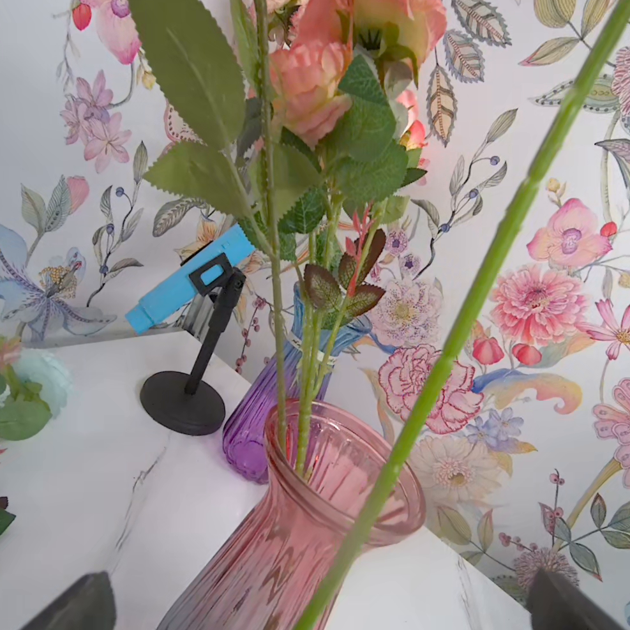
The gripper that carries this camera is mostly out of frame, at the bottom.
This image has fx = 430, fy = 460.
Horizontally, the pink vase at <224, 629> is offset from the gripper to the left.
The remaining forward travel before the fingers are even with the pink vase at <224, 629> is 9.0 centimetres.
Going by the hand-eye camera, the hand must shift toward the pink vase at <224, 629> down.
